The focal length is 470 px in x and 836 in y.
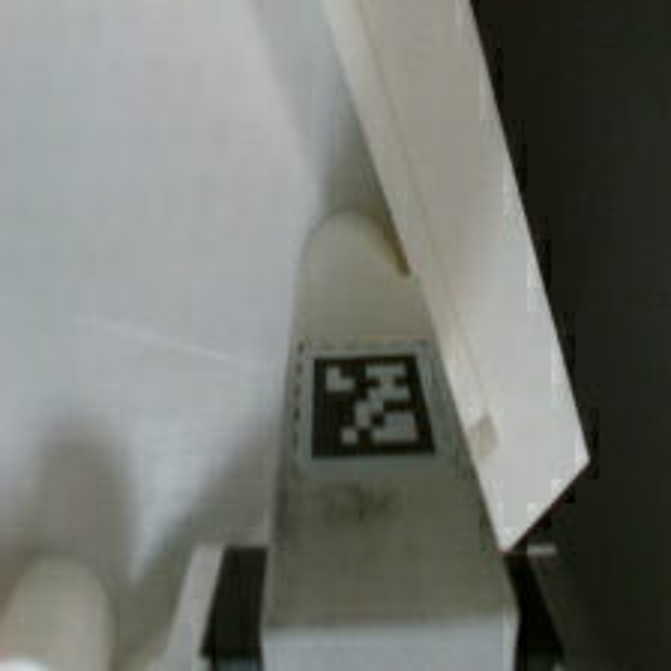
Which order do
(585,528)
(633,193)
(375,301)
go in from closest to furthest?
1. (375,301)
2. (633,193)
3. (585,528)

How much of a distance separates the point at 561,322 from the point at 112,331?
0.141 meters

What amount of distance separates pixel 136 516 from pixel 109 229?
0.055 metres

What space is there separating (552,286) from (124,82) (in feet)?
0.431

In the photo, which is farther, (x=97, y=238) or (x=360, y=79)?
(x=97, y=238)

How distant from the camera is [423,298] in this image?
0.348ft

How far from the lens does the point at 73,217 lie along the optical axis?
13.3 centimetres

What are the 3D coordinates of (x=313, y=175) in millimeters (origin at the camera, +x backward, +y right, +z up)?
(-136, -8, 25)

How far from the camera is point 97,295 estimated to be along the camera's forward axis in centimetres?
13.8

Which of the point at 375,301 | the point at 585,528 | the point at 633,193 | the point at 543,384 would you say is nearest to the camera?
the point at 375,301

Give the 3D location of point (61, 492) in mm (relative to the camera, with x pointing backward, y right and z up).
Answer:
(-151, -89, -29)

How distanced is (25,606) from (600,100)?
19.7 cm

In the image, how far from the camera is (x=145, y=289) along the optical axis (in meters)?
0.139

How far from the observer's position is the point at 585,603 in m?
0.183

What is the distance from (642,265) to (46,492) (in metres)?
0.195

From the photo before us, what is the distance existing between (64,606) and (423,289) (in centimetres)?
12.7

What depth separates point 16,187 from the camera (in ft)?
0.424

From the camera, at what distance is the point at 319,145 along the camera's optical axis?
134 mm

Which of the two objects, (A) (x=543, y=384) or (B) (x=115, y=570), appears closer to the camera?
(A) (x=543, y=384)

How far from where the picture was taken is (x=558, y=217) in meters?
0.147

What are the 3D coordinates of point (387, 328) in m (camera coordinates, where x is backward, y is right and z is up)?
(-0.096, 0.010, 0.000)

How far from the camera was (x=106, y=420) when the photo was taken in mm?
147
